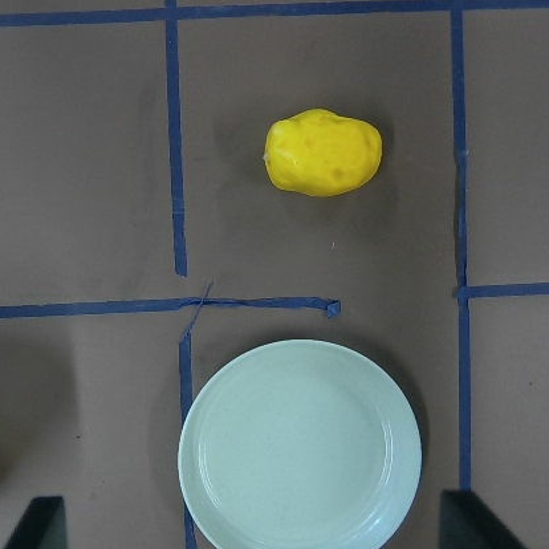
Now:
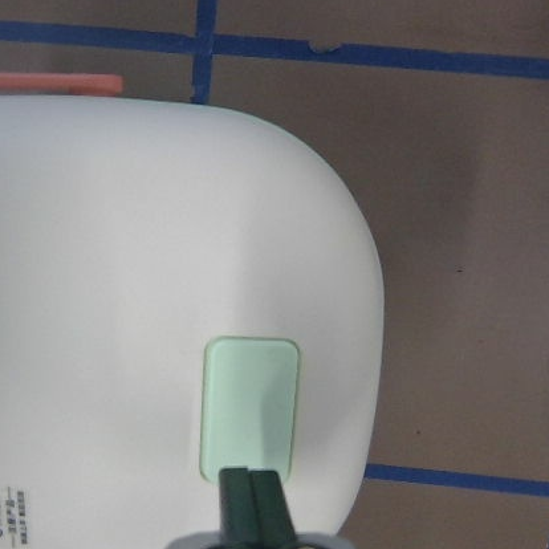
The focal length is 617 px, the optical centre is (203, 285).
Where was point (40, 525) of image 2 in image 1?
out of view
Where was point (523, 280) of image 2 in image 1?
[120, 436]
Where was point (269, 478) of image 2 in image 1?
on the gripper
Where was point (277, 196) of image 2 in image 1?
out of view
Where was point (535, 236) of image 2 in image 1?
[120, 407]
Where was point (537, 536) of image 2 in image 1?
out of view
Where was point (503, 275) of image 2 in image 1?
[106, 435]
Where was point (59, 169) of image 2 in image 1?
out of view
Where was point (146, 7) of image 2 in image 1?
out of view
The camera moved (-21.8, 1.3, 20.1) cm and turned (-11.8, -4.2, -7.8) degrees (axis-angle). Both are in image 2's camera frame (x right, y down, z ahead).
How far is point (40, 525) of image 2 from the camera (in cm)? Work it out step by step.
In image 1: out of view, so can't triangulate
Depth ≈ 18.3 cm
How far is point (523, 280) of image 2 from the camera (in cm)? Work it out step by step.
In image 1: (120, 436)
Lens distortion: small
With the camera's turn undone = (120, 436) rotated by (11.8, 4.2, 7.8) degrees = (157, 297)
Shift in x = 157 − 523 = -366 px
Pixels from centre = 157 − 203 = -46 px
Depth = (focal length × move right − pixels from centre × move ahead) / shift = (617 × (-21.8) − (-46) × 20.1) / (-366) = (-13450.6 − (-924.6)) / (-366) = -12526 / (-366) = 34.2 cm
